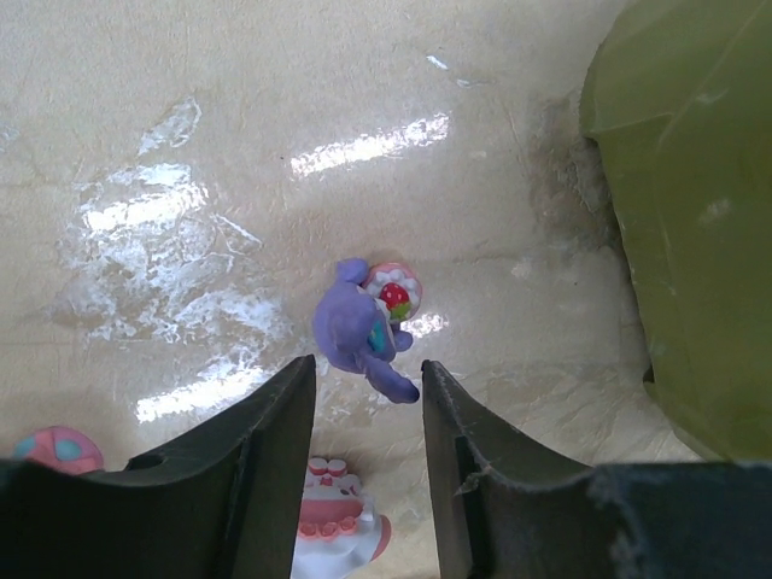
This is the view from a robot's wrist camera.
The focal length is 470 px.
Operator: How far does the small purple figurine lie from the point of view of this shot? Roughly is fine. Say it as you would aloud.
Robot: Sixteen centimetres
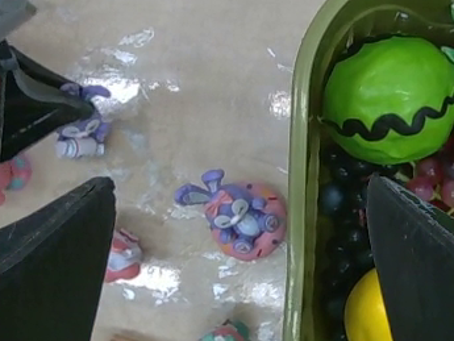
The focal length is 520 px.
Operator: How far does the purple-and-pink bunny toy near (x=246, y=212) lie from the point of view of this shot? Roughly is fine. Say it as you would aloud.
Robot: Forty centimetres
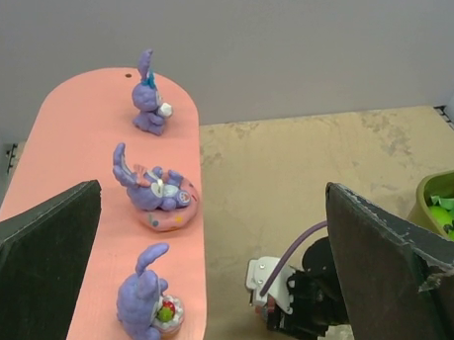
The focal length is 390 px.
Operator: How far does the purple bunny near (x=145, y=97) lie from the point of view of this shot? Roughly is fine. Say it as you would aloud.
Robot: Forty centimetres
